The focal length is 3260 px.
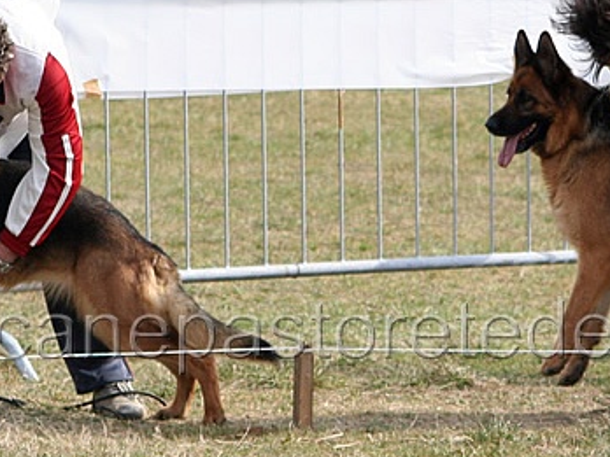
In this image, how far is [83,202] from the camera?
11.6 meters

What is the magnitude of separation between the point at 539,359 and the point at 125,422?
2688 mm

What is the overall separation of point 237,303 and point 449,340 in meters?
1.74

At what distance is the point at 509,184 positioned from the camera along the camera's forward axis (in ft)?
72.7

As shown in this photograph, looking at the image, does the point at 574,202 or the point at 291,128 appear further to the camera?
the point at 291,128

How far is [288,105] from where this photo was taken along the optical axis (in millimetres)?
26852

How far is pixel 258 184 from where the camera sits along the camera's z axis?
2157 centimetres

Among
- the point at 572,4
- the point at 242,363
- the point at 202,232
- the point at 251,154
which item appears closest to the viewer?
the point at 572,4

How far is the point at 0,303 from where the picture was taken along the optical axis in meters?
16.1

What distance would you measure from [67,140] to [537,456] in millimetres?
1982

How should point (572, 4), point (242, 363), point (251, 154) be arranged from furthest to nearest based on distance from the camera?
point (251, 154) → point (242, 363) → point (572, 4)

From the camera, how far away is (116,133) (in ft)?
79.9

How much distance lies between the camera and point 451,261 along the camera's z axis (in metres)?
14.8

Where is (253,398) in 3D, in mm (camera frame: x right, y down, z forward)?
(-202, 665, 12763)

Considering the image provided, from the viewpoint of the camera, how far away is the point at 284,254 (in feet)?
59.0

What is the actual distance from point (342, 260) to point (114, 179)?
660cm

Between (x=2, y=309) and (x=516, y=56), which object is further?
(x=2, y=309)

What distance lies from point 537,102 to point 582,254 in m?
0.59

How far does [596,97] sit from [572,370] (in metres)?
1.09

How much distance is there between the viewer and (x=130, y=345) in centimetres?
1162

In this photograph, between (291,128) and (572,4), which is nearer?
(572,4)

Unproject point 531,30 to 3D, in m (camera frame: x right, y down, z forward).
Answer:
(0.98, -0.86, 14.11)

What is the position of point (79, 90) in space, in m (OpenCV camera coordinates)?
(-0.89, -0.55, 12.86)
